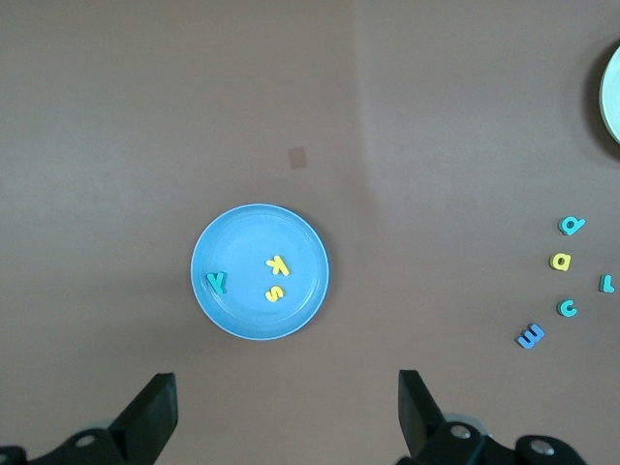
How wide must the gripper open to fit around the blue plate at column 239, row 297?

around 20 centimeters

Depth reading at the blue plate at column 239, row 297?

around 56 centimeters

